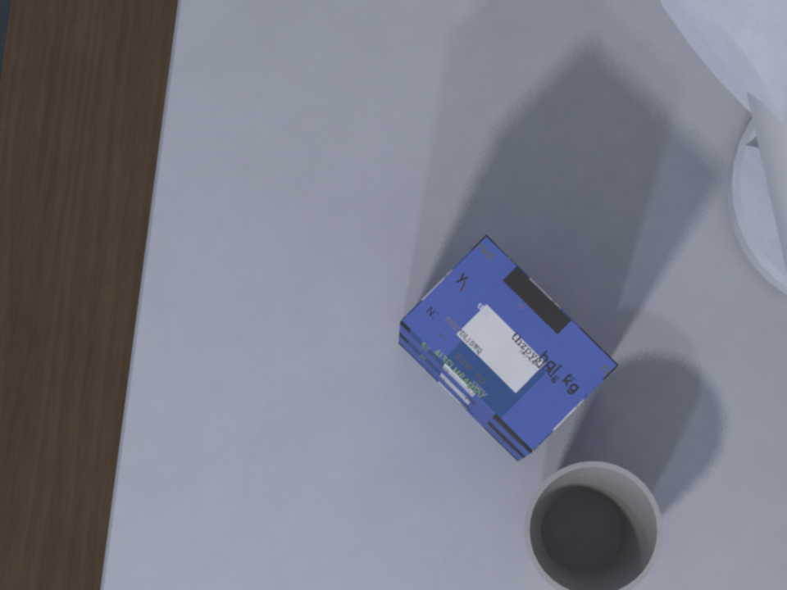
Range to the cup at (593,528)? (Unit: feet) A rough figure will do. Don't use digits.
Answer:
Six feet.
Along the viewing direction, how far away is the box at (503,349)? (Unit: feet) A rough figure will do. Don't use digits.
Answer:
Five feet.
How much distance separates the camera from the point at (439,120)? (Unit: feet) A rough figure will do. Don't use digits.
Answer:
Six feet.
